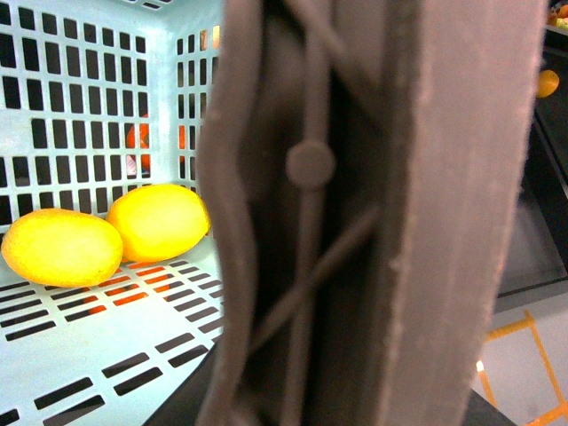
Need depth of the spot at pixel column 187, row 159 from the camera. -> 0.306 m.
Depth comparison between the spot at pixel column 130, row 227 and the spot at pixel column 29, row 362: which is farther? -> The spot at pixel column 130, row 227.
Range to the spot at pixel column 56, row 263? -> 0.232 m.
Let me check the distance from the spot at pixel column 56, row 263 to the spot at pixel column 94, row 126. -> 0.114 m.
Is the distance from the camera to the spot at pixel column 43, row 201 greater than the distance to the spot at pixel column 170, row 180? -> No.
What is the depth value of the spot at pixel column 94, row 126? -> 0.281 m.
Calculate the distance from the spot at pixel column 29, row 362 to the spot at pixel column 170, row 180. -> 0.177 m.
